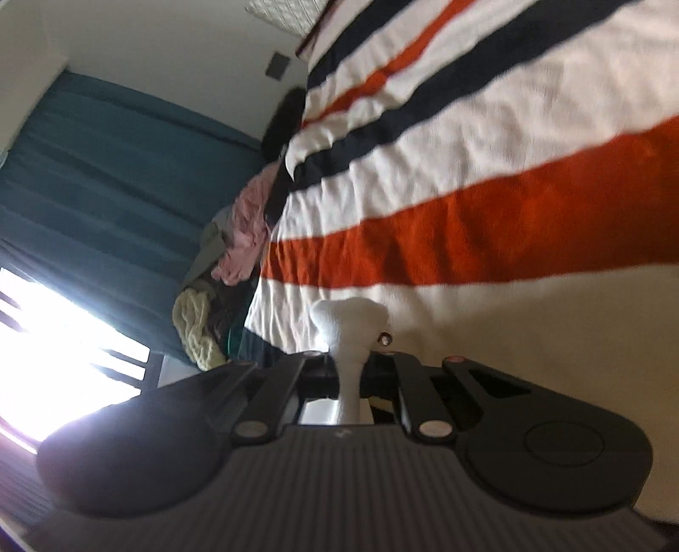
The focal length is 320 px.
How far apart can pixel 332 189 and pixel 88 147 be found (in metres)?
1.918

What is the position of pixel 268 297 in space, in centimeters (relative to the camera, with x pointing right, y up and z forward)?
(-12.5, -5.4, 50.0)

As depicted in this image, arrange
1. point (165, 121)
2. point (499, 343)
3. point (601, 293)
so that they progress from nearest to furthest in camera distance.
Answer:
point (601, 293) < point (499, 343) < point (165, 121)

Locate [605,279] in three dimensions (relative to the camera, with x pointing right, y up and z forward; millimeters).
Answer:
(121, -7, 110)

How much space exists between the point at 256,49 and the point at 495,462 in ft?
5.205

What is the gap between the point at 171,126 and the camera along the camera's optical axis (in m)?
1.658

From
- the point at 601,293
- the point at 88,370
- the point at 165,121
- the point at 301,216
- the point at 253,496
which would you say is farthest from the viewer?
the point at 165,121

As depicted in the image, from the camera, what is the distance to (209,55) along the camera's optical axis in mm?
1217

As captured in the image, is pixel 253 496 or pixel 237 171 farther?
pixel 237 171

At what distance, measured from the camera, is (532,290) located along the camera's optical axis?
0.146m

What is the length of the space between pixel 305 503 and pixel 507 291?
0.515 feet

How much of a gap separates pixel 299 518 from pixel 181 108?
2209mm

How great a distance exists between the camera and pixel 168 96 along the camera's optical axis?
155.3 centimetres

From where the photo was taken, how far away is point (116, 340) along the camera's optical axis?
4.475 feet

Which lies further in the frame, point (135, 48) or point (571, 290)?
point (135, 48)

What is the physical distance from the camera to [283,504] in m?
0.037

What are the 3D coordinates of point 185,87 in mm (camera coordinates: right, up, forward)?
(-941, 1032, 1466)

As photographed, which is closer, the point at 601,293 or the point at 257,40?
the point at 601,293

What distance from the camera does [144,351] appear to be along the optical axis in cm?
152.7

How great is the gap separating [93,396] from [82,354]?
27.9 cm

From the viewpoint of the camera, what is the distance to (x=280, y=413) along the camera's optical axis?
6.1cm

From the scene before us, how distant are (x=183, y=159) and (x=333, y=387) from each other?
2.005m

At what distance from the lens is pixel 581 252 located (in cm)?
12.4
